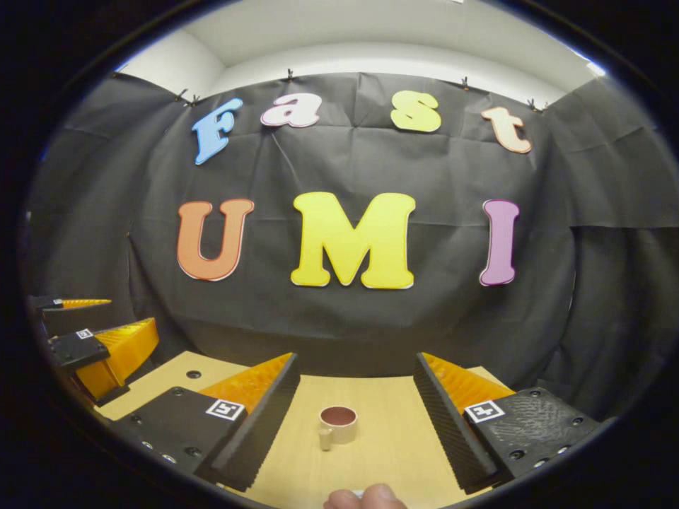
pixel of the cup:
(337, 426)
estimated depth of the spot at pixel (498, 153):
61.6cm.
